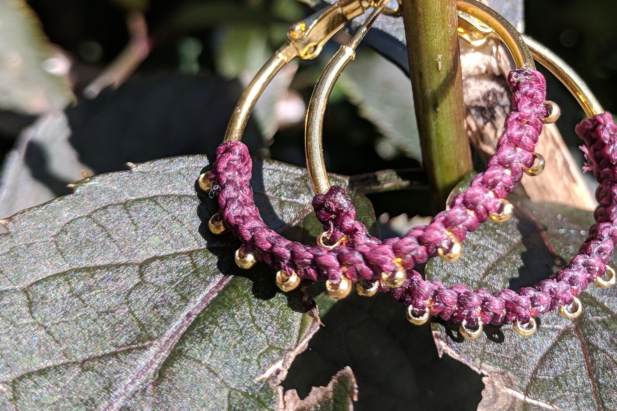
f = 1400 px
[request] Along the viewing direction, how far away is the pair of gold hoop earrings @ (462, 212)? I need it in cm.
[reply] Close to 15.6 cm.
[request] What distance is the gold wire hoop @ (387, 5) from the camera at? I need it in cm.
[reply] 17.2 cm, roughly.
